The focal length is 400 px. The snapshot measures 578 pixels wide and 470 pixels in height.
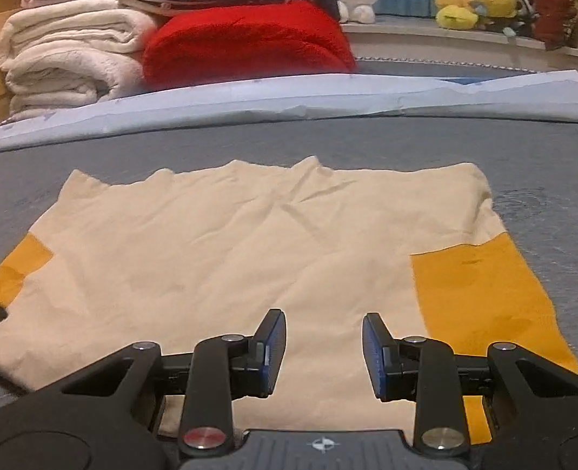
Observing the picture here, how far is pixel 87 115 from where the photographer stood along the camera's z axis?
36.51 inches

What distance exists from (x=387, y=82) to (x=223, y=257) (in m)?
0.771

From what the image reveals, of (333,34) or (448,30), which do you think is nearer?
(333,34)

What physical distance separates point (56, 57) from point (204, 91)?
0.518 m

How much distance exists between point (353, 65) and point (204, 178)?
0.687 metres

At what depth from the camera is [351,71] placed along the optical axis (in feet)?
3.202

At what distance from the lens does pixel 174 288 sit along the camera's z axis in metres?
0.328

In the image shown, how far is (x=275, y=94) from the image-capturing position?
898mm

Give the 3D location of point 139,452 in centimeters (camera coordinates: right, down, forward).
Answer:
(-2.4, 3.3, 5.3)

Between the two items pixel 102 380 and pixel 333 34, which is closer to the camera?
pixel 102 380

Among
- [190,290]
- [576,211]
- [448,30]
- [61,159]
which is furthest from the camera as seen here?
[448,30]

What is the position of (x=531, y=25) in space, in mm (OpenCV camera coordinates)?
(972, -862, 1260)

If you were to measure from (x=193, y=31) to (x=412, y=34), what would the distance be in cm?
82.9

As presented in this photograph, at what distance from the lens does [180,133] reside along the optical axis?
0.850 metres

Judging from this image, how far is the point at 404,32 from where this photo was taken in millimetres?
1307

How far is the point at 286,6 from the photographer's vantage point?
38.39 inches

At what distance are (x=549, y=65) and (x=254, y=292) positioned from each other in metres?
1.562

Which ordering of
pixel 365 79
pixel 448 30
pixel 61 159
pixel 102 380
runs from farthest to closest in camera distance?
pixel 448 30
pixel 365 79
pixel 61 159
pixel 102 380

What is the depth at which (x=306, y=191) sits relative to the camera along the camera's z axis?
0.448 m

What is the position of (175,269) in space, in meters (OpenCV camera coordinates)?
(-0.099, 0.030, 0.344)

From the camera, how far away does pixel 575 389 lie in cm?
6.3

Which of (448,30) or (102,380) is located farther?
(448,30)

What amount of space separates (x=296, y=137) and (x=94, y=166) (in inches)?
16.14
